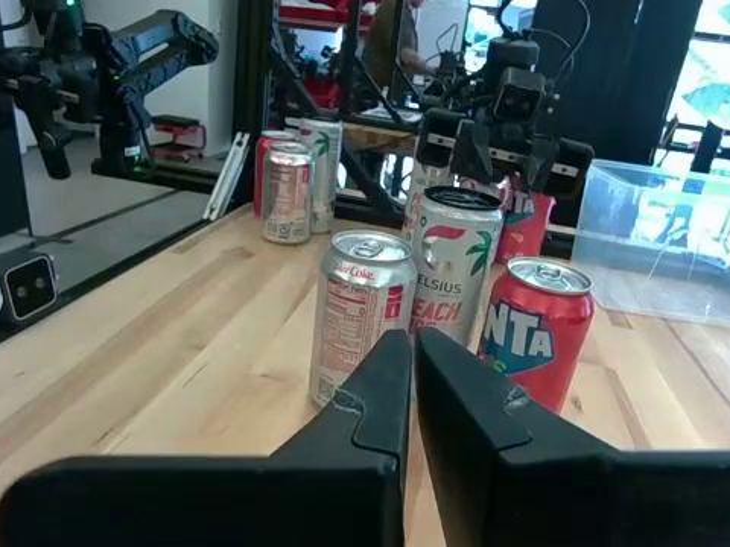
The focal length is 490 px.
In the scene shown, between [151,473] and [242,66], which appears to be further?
[242,66]

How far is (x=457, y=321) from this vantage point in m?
0.35

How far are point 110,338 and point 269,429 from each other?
0.17 m

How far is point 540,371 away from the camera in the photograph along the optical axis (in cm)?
31.2

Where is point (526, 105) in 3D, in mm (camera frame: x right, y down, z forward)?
(173, -179, 521)

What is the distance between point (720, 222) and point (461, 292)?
378mm

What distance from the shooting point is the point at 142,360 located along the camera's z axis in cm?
38.3

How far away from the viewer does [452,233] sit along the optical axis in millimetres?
324

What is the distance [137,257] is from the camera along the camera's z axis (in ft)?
1.81

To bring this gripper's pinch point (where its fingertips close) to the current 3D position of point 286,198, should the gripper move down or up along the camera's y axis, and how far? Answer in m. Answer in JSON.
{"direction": "up", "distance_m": 0.112}

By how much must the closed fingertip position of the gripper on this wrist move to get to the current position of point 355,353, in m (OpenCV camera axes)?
(-0.019, 0.034, 0.215)

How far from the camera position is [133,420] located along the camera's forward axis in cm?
32.3

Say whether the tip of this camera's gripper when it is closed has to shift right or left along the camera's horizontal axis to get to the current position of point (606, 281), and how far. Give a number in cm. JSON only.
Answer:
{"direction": "right", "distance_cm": 27.2}

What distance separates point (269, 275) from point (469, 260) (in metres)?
0.29

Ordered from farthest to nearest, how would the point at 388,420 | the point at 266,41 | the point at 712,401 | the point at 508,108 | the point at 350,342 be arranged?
the point at 266,41 → the point at 508,108 → the point at 712,401 → the point at 350,342 → the point at 388,420

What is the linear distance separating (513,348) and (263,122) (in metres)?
0.57

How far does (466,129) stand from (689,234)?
280 millimetres

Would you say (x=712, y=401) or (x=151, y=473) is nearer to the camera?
(x=151, y=473)

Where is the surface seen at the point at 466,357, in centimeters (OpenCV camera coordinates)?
(1.8, 1.5, 8.8)

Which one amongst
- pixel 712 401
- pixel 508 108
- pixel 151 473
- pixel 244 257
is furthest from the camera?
pixel 244 257

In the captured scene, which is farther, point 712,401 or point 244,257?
point 244,257

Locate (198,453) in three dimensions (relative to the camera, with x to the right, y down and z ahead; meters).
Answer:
(-0.102, 0.111, 0.304)

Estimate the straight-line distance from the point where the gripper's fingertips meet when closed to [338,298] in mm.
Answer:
208

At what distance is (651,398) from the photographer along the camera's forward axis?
418 mm

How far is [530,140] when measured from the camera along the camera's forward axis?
0.53 meters

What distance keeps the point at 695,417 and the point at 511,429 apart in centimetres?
43.3

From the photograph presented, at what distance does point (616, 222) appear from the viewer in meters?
0.55
